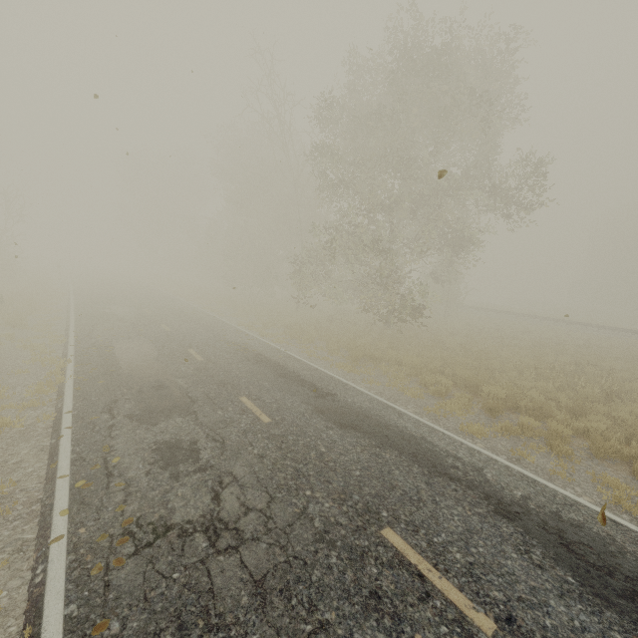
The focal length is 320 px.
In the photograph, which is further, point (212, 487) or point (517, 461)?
point (517, 461)

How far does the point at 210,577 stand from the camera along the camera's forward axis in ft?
12.0

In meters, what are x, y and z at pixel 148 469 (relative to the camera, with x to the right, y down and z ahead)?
(-2.91, 2.55, 5.43)

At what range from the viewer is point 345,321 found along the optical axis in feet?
66.0

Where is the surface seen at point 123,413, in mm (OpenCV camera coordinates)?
(-4440, 2135, 7230)

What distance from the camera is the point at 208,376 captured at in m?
9.68

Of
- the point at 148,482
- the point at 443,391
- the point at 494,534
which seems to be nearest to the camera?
the point at 494,534

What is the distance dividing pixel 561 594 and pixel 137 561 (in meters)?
5.04

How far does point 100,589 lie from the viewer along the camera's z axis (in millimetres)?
3492

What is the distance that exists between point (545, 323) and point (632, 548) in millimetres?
27362

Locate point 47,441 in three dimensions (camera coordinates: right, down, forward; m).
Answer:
(-5.35, 2.40, 6.28)

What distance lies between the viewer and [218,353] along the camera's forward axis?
476 inches

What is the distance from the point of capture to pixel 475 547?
4.30 meters

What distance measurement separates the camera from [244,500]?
15.8ft

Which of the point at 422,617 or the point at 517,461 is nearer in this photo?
the point at 422,617

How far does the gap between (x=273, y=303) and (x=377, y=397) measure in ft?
63.0

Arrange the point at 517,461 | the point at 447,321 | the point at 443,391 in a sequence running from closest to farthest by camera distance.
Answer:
the point at 517,461 < the point at 443,391 < the point at 447,321

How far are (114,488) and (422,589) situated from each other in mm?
4576

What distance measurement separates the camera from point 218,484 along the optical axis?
16.8 feet

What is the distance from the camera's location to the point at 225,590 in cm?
353

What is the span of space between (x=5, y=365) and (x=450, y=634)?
13.2 meters

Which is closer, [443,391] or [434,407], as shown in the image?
[434,407]
